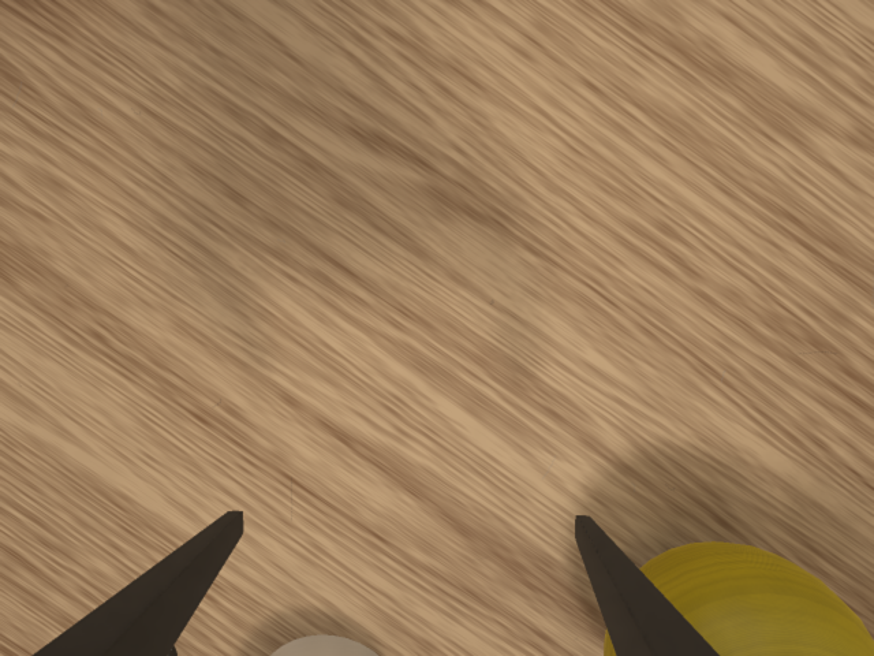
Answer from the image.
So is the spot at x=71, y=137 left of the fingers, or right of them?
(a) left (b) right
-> (a) left
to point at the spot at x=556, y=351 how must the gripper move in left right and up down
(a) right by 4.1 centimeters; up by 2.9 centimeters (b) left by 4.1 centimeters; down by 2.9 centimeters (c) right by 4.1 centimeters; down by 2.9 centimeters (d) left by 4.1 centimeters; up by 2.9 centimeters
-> (a) right by 4.1 centimeters; up by 2.9 centimeters
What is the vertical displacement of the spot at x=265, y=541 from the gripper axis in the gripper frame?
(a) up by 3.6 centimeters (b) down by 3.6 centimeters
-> (b) down by 3.6 centimeters
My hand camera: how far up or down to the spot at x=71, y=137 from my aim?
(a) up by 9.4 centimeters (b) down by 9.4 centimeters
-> (a) up by 9.4 centimeters
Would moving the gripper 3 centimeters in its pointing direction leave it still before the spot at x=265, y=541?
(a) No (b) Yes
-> (b) Yes
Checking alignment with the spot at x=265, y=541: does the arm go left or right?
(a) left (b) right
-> (a) left
